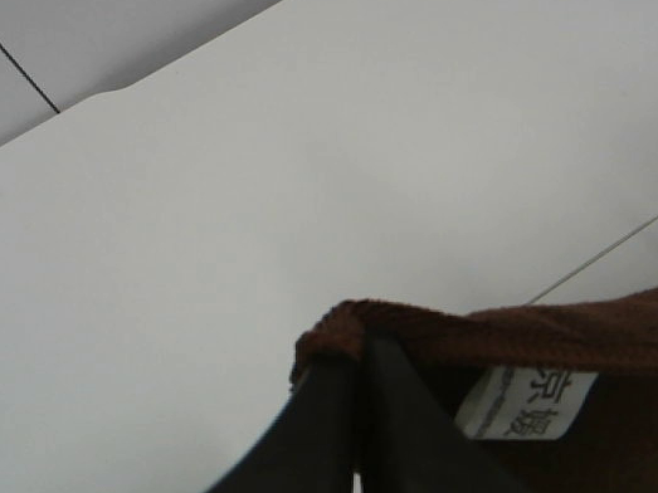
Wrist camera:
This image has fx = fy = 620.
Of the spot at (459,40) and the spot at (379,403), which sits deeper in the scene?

spot at (459,40)

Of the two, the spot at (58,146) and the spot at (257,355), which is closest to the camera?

spot at (257,355)

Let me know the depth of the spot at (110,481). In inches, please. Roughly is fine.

22

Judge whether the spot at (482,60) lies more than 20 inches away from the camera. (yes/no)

Yes.

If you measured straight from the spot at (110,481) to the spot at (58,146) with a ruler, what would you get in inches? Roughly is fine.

18

